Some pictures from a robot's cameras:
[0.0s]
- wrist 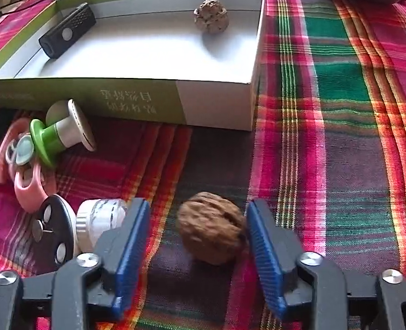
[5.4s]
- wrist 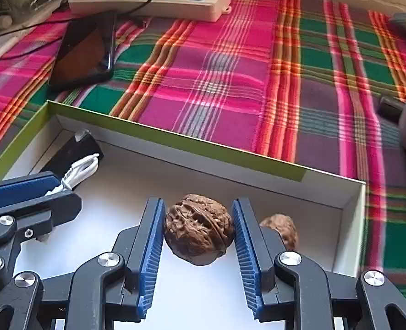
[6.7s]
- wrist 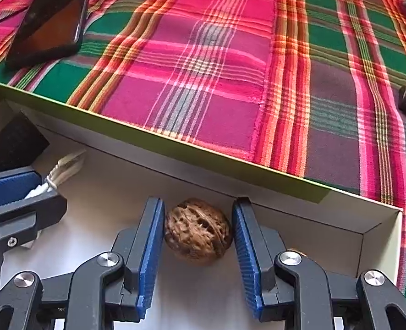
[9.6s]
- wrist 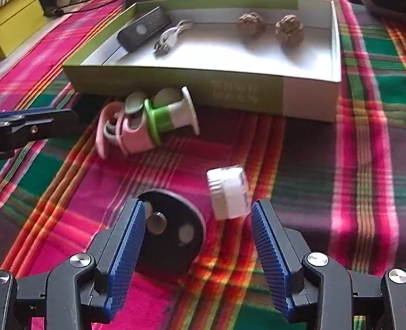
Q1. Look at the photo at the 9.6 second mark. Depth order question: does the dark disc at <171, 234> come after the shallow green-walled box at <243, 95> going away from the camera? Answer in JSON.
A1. {"result": false}

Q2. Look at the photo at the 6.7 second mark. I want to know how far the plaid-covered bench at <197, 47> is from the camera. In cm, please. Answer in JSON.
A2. {"result_cm": 20.1}

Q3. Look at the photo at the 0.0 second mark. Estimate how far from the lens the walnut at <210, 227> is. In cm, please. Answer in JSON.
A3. {"result_cm": 11.2}

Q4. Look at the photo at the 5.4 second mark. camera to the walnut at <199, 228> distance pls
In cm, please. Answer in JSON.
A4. {"result_cm": 11.2}

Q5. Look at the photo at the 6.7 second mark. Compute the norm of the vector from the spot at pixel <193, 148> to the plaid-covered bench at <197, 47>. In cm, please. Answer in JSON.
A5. {"result_cm": 11.6}

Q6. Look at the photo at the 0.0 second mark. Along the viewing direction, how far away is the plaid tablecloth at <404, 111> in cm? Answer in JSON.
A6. {"result_cm": 14.8}

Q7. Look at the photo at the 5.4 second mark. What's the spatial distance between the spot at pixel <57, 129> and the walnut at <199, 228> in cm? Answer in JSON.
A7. {"result_cm": 17.7}

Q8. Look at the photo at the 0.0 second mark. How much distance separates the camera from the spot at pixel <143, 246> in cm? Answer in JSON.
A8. {"result_cm": 10.4}

